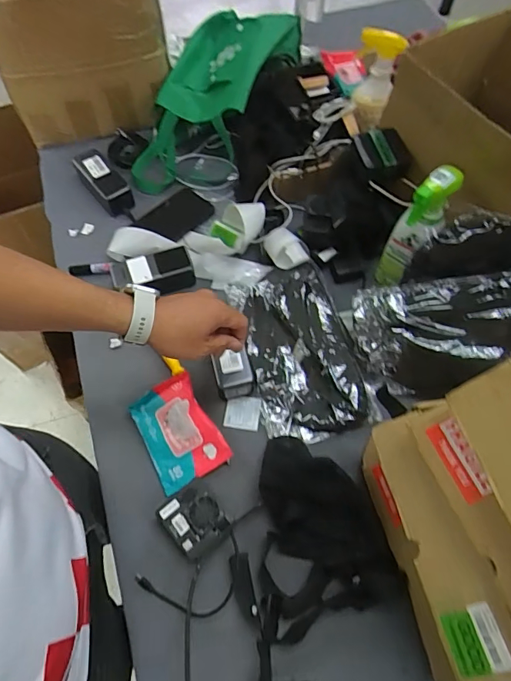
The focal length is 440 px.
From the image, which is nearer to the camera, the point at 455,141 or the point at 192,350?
the point at 192,350

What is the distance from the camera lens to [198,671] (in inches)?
19.57

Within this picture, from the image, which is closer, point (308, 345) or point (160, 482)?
point (160, 482)

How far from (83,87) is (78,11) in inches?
4.86

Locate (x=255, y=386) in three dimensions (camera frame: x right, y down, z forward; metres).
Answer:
(-0.001, 0.068, 0.651)

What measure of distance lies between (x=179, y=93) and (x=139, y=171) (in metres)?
0.162

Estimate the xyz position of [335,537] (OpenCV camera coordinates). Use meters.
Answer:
(0.101, 0.247, 0.546)

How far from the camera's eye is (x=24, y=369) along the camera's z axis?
144.2cm

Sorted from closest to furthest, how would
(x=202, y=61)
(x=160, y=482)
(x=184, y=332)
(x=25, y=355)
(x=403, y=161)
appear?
1. (x=184, y=332)
2. (x=160, y=482)
3. (x=403, y=161)
4. (x=202, y=61)
5. (x=25, y=355)

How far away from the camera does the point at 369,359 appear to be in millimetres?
652

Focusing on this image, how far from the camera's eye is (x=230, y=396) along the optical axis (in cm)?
64.5

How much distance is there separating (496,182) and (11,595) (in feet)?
2.140

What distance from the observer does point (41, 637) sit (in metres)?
0.286

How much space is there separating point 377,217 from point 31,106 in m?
0.667

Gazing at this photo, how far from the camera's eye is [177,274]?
2.299 feet

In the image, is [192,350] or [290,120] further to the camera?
[290,120]

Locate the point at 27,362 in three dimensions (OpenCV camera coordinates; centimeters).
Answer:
(-72.2, 6.9, 137.9)

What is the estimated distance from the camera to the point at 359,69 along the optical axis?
0.936 m

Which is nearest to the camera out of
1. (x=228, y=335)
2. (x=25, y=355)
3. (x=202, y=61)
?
(x=228, y=335)

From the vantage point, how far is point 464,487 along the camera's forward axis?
0.398 metres

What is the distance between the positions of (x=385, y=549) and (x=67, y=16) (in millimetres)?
906

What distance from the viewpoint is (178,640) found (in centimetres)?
51.0

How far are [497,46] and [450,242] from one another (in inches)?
15.73
